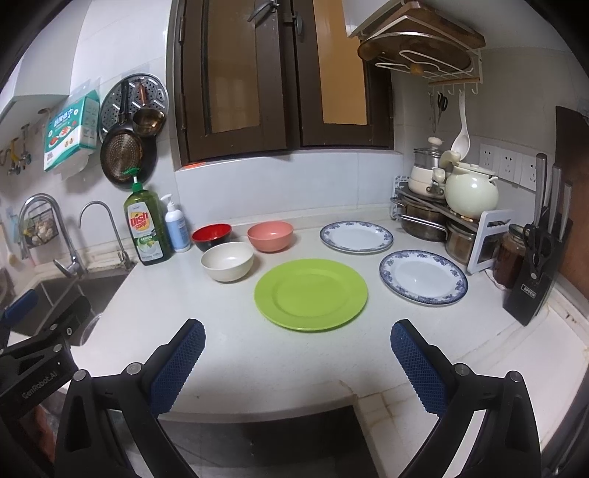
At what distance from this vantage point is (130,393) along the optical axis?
48 mm

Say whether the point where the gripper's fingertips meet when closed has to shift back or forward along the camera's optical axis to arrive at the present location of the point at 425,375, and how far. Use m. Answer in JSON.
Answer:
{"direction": "back", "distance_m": 0.060}

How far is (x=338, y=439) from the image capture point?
0.195 metres

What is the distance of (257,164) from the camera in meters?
0.598

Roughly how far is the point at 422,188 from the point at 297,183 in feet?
1.193

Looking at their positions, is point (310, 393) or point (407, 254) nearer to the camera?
point (310, 393)

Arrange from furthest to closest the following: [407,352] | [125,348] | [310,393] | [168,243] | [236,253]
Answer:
[168,243], [236,253], [125,348], [310,393], [407,352]

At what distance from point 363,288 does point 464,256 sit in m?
0.309

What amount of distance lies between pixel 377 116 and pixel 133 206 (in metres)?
0.794

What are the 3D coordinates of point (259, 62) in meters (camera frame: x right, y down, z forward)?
(-0.102, -0.509, 0.436)

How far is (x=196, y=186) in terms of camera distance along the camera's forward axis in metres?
0.594

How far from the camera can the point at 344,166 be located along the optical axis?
642 mm

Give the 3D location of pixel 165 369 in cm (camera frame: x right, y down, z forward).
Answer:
(-5.0, 4.3, 6.6)

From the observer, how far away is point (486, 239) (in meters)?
0.393

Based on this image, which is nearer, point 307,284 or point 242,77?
point 307,284

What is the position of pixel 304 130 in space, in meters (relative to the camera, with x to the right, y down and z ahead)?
(0.020, -0.379, 0.625)

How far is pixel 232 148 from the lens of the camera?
57.5 centimetres

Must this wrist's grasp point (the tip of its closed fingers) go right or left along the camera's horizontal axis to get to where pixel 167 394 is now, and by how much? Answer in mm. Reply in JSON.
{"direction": "left", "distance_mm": 51}

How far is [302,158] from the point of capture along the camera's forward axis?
0.612 m

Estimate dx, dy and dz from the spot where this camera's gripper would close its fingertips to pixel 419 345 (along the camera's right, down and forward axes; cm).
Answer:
(5.0, 0.2, -4.9)

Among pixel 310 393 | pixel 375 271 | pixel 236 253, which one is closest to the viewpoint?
pixel 310 393

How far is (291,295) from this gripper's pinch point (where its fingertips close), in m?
0.292

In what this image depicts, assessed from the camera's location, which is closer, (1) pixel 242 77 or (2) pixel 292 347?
(2) pixel 292 347

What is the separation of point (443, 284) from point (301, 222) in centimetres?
44.2

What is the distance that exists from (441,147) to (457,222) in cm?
24.6

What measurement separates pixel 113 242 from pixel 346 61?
39.68 inches

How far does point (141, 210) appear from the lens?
48.3 cm
